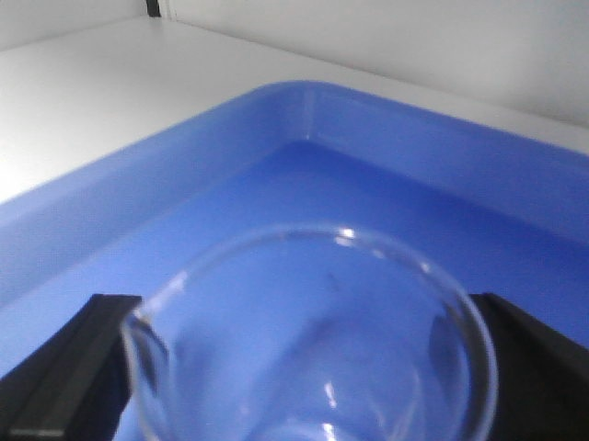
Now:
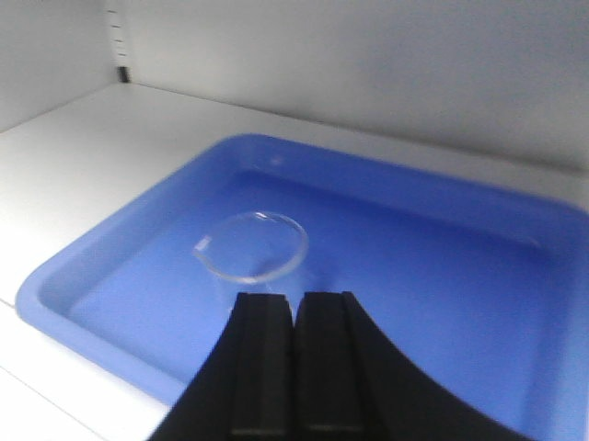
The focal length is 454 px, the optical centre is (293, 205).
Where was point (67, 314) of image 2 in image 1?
out of view
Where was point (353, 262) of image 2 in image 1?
hidden
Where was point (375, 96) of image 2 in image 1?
[520, 49]
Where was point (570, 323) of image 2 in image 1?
out of view
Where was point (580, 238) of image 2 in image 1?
out of view
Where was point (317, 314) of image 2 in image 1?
on the gripper
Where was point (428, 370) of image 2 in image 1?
out of view
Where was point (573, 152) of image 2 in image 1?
out of view
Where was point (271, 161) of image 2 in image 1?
[343, 130]
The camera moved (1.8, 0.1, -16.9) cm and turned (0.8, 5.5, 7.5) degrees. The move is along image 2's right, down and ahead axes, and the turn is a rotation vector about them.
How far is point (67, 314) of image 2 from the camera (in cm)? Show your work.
Match in image 1: out of view, so can't triangulate
Estimated depth ~ 29.5 cm
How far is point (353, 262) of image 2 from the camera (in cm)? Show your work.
Match in image 1: hidden, so can't triangulate
Estimated depth ~ 32.2 cm
